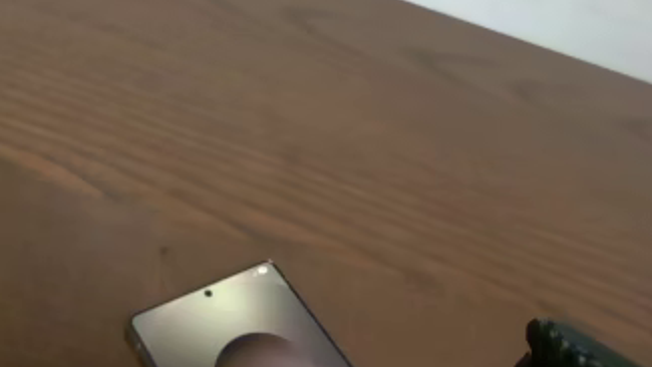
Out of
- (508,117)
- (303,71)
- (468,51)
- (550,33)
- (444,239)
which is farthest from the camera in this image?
(550,33)

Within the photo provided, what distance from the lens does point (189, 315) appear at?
10.65 inches

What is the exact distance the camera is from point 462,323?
1.126 feet

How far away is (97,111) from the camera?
0.349 metres

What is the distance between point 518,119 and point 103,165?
336 mm

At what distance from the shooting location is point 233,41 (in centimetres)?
45.4

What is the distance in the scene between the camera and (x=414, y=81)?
51.2 centimetres

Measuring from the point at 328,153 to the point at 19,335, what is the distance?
0.697ft

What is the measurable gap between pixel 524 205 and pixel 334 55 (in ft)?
0.566

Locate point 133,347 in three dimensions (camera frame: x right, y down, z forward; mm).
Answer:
(-77, 65, 258)

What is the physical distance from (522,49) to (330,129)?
0.297 meters

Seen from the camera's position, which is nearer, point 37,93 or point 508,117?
point 37,93

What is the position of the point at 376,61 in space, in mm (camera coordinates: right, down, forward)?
(38, -96, 510)

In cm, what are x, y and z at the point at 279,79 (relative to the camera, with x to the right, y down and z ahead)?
(-3.2, -7.1, 44.0)

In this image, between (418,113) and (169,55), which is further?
(418,113)

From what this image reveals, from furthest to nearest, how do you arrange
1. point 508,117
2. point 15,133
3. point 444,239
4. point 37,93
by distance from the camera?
point 508,117 → point 444,239 → point 37,93 → point 15,133

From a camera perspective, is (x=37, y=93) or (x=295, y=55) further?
(x=295, y=55)

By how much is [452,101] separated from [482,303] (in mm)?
196

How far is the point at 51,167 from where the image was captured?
1.010 ft

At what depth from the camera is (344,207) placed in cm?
37.1

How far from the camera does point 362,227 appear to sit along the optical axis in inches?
14.39

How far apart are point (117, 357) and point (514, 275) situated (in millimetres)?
229

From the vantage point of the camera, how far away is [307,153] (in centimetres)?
39.5
